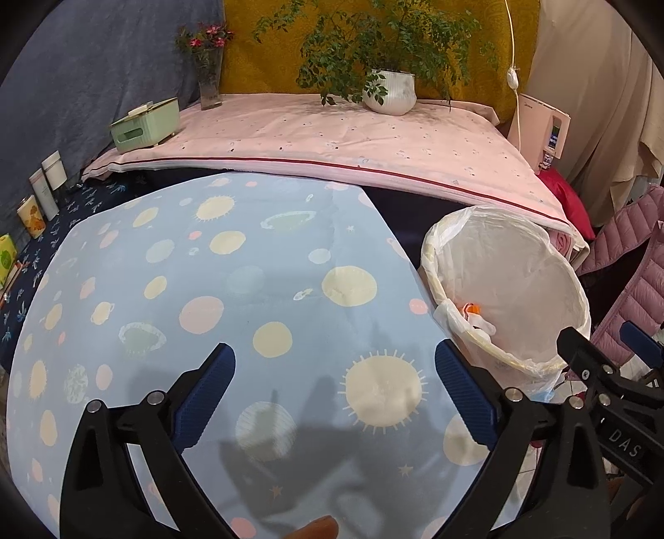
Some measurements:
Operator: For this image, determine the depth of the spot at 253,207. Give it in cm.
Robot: around 34.8 cm
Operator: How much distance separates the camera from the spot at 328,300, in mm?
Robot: around 240 mm
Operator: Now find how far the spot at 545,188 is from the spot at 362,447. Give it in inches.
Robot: around 22.6 in
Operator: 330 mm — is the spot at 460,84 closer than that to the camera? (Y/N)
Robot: N
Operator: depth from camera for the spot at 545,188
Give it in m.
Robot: around 0.382 m
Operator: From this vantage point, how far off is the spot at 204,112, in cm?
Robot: around 76.1 cm
